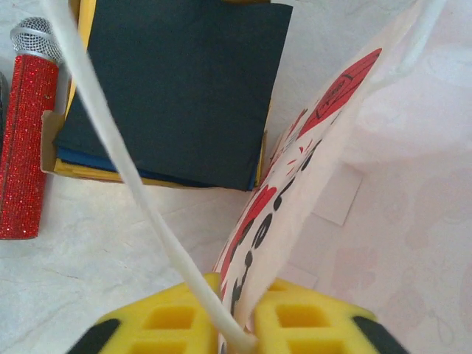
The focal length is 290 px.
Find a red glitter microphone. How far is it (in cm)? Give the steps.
Pixel: (27, 140)
Edges: (20, 239), (38, 17)
Apparent size = √((38 − 20)² + (239 − 17)²) = 223 px
True size ≈ 22.6 cm
Distance = focal length × true size / apparent size = 290 × 22.6 / 223 = 29.4 cm
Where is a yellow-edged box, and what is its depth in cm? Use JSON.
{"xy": [81, 173], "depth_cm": 28.8}
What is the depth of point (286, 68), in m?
0.360
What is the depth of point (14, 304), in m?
0.303
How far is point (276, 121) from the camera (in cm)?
35.0
